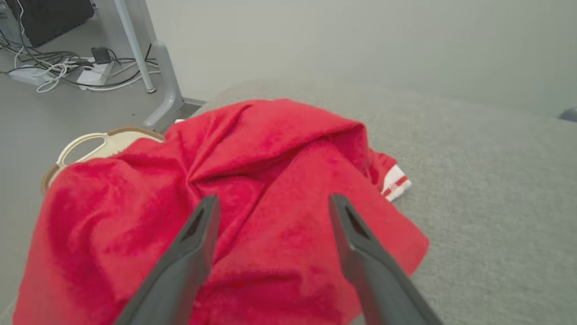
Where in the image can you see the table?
x=509, y=221

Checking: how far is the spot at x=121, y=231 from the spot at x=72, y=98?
125.8 centimetres

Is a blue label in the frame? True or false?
false

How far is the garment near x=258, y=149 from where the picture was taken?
13.7 centimetres

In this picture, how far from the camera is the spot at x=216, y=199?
9.9 centimetres

